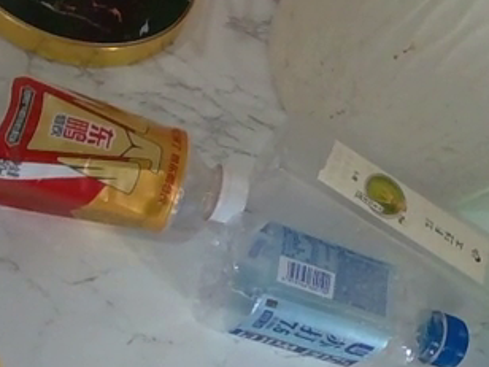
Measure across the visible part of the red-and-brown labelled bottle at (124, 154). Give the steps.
Physical size: about 5.6 cm
Edges: (102, 221), (137, 116)
Size in pixels = sqrt((137 - 102)^2 + (221 - 116)^2) = 111 px
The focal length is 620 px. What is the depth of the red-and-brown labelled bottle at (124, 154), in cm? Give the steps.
Depth = focal length * physical size / size in pixels = 620 * 5.6 / 111 = 31.3 cm
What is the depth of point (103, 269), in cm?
33.4
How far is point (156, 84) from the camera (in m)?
0.400
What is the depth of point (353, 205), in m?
0.358
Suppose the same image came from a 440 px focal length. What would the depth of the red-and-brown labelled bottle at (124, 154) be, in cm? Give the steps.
Depth = focal length * physical size / size in pixels = 440 * 5.6 / 111 = 22.2 cm
